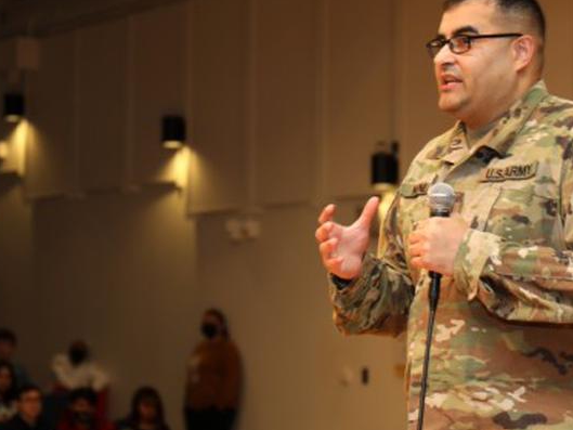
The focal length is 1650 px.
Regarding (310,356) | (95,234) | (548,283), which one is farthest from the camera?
(95,234)

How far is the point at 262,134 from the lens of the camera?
14.3 meters

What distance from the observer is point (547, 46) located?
1155 cm

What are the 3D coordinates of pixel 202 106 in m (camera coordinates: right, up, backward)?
(-0.77, 0.99, -15.04)

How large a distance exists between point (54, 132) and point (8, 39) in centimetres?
130

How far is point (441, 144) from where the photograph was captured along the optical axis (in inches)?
136

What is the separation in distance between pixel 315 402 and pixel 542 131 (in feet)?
34.2

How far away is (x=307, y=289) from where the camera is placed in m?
13.6

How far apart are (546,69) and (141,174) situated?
5.21 m

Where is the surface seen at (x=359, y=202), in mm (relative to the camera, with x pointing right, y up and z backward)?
(577, 103, -13106)

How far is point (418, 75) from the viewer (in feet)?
41.6

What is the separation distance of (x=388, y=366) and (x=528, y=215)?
9.68 meters

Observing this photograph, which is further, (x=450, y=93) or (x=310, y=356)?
(x=310, y=356)

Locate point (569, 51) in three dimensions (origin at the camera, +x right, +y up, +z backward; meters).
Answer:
(1.97, 1.14, -11.56)

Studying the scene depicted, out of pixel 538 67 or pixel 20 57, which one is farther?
pixel 20 57

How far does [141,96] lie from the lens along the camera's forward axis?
625 inches

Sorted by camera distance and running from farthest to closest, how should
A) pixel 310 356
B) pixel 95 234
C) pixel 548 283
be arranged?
pixel 95 234 > pixel 310 356 > pixel 548 283

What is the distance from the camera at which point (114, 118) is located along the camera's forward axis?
16.2 meters

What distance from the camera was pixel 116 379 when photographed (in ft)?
51.9

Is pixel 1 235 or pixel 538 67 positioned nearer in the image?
pixel 538 67

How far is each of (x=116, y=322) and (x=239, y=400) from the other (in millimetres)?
2161

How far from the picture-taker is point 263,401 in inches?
553

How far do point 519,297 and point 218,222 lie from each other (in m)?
11.8
